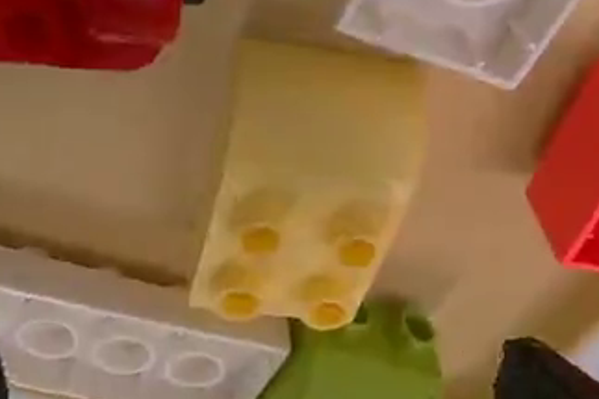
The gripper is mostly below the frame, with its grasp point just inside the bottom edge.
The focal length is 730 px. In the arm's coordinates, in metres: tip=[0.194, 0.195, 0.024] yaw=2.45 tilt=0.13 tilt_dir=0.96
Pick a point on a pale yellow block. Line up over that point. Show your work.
Pale yellow block: pixel (323, 143)
Going straight down, the gripper lands at: (254, 223)
Gap right in the image ~ 0.011 m
Gap up in the image ~ 0.015 m
Image right, in the arm's axes = (cos(yaw), sin(yaw)) = (cos(2.45), sin(2.45)) = (-0.770, 0.638)
Image up, in the arm's axes = (-sin(yaw), cos(yaw)) = (-0.638, -0.770)
Move = gap right * image right + gap up * image up = 0.011 * (-0.770, 0.638) + 0.015 * (-0.638, -0.770) = (-0.018, -0.005) m
Target = tip + move = (0.194, 0.195) + (-0.018, -0.005) = (0.176, 0.190) m
Length of the move = sqrt((-0.018)**2 + (-0.005)**2) = 0.019 m
Lined up already (within 0.02 m)? 0.019 < 0.02, so yes
